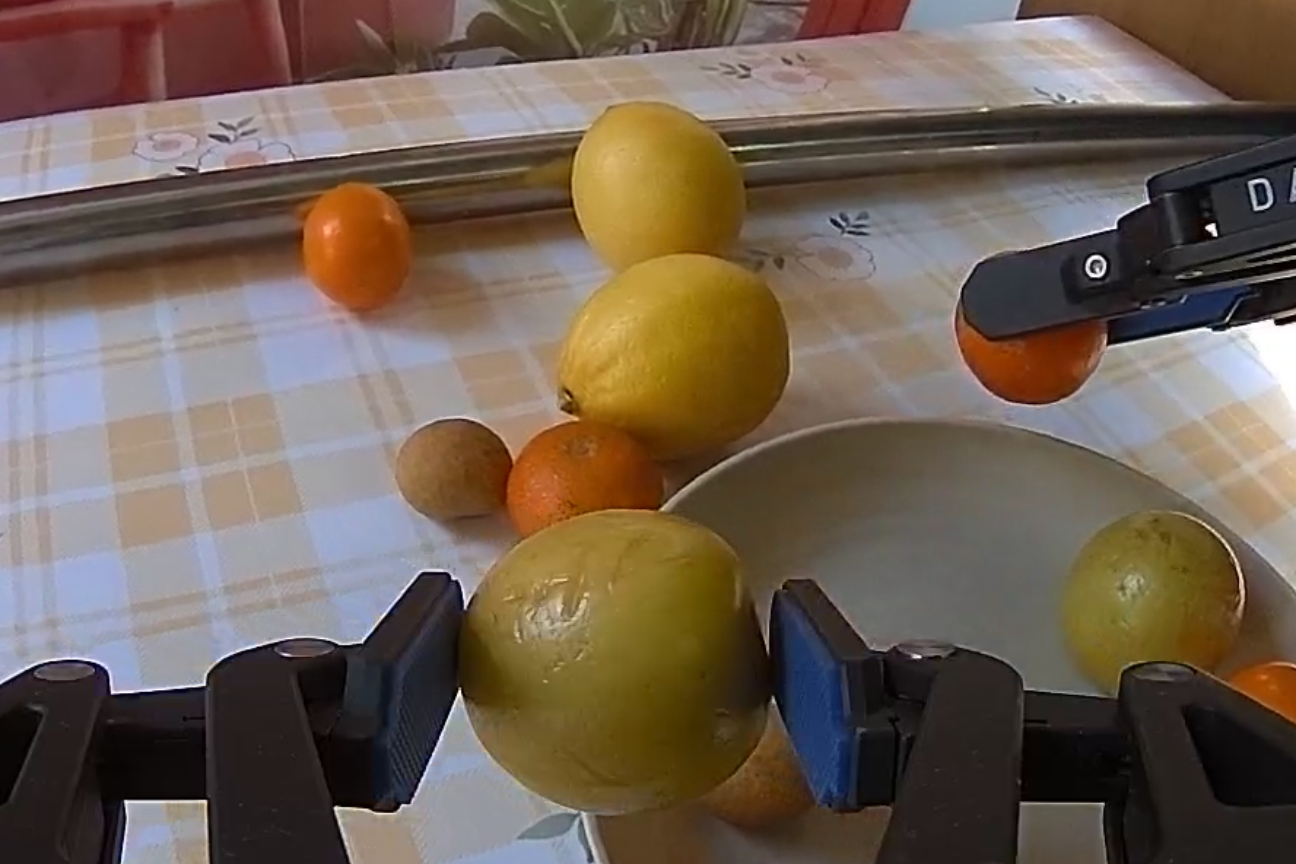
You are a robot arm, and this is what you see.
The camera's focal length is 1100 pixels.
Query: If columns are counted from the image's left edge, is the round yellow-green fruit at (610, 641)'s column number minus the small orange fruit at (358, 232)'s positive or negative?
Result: positive
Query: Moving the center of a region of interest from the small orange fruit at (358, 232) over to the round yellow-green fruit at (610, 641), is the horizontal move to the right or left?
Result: right
